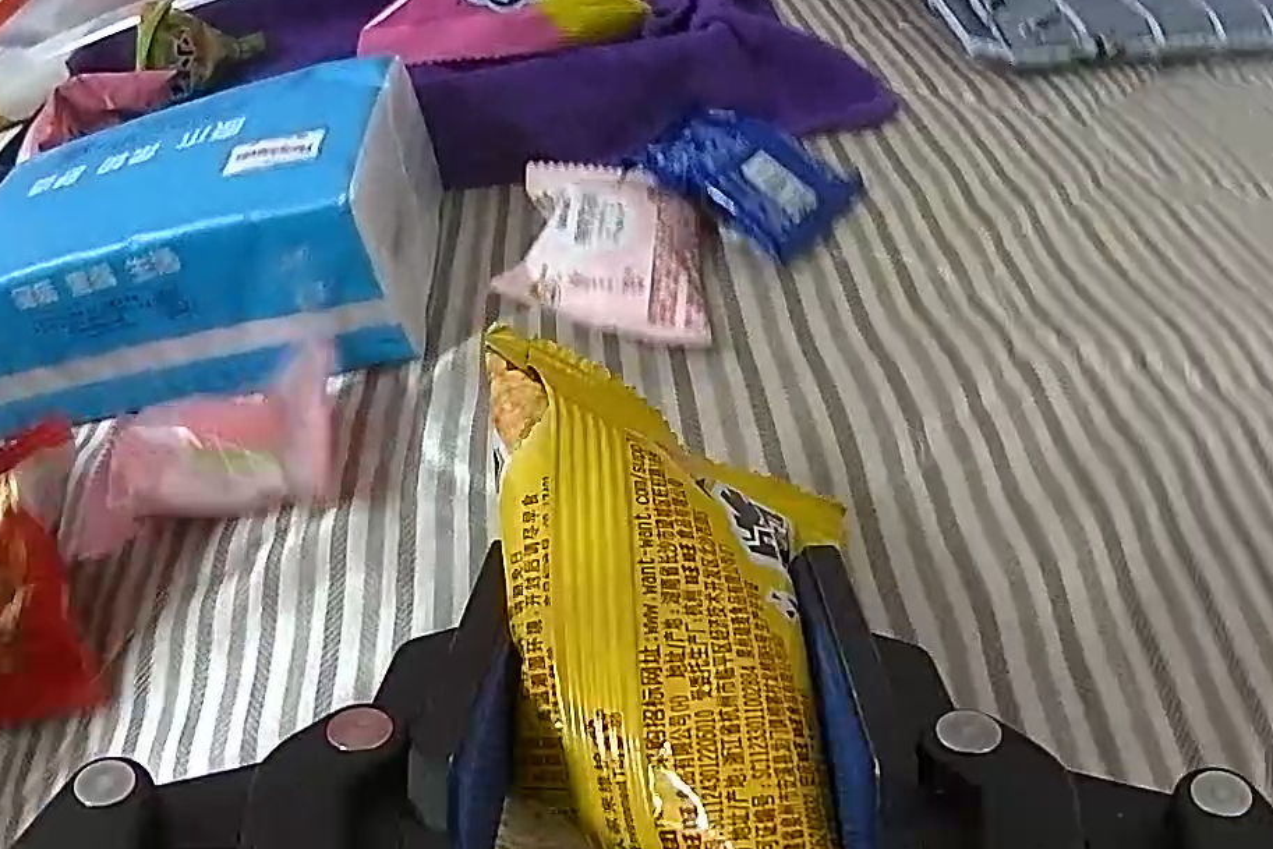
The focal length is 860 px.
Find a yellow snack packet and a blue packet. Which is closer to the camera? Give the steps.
Yellow snack packet: at (649, 630), depth ≈ 8.8 cm
Blue packet: at (760, 184), depth ≈ 23.6 cm
Depths: 8.8 < 23.6
Closer: yellow snack packet
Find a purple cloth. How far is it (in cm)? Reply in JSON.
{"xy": [649, 73], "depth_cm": 26.2}
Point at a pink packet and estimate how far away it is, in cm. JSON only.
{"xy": [621, 254], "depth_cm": 21.5}
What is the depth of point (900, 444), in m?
0.183
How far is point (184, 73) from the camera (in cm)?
36.1
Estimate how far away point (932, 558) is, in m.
0.161
